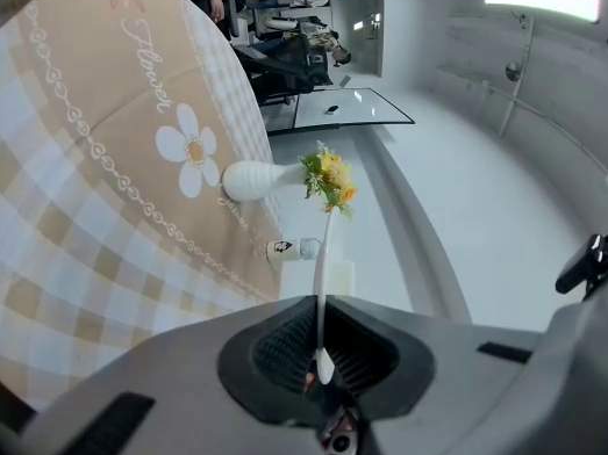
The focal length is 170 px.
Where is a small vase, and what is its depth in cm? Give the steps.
Location: (247, 180)
Edges: (263, 163), (263, 196)
Size in pixels = 196 - 163 = 33 px
Actual size ~ 8.1 cm
Distance from the camera = focal length * actual size / size in pixels = 170 * 8.1 / 33 = 41.7 cm
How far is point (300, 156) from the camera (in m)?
1.492
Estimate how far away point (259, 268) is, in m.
0.565
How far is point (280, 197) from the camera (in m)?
1.147
